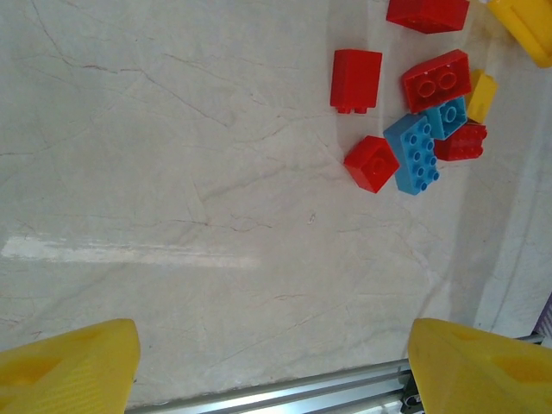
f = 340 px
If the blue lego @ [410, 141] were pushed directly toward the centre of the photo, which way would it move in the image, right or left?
left
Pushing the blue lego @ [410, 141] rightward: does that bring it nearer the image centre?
no
